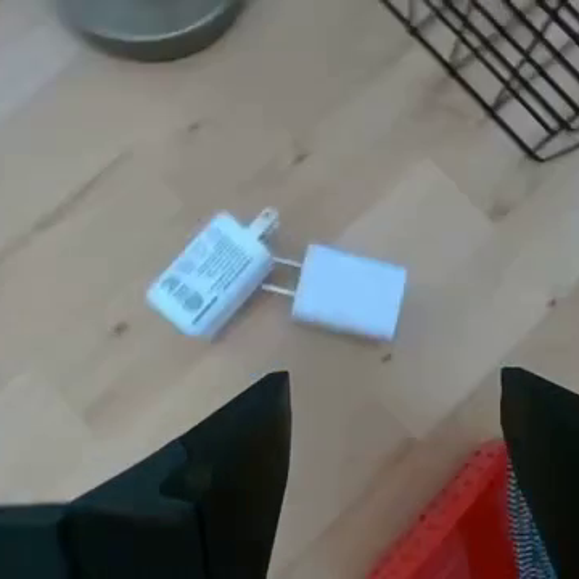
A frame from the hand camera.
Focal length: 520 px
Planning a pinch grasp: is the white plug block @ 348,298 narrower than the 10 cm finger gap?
yes
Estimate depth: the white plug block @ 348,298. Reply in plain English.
Roughly 21.9 cm from the viewpoint.
